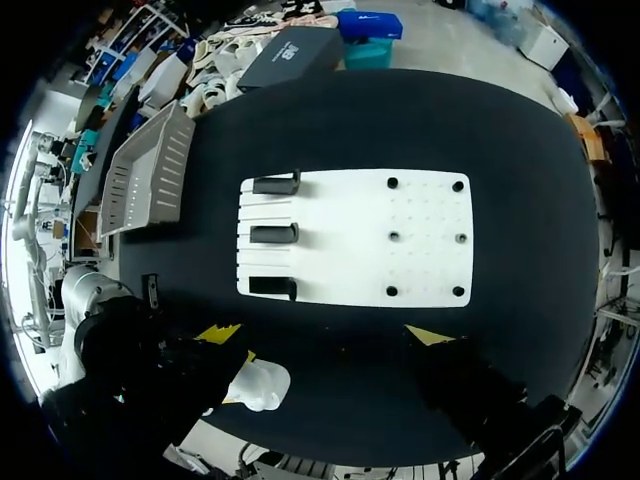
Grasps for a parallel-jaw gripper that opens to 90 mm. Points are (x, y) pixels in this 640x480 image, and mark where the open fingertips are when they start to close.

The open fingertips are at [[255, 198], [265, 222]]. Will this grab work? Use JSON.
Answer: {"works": false, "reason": "blocked"}

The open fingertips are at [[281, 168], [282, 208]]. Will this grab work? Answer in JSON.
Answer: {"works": true}

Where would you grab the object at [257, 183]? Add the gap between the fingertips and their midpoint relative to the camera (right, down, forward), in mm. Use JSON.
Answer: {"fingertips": [[282, 172], [282, 204]], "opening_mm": 42, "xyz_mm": [-52, -78, 248]}

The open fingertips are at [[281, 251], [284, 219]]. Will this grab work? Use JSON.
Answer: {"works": true}

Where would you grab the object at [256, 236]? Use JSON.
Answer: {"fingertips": [[280, 252], [281, 218]]}

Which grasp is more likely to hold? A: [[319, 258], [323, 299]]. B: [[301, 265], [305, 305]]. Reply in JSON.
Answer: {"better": "B", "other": "misses"}

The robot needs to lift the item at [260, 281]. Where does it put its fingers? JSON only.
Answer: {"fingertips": [[279, 266], [279, 300]]}

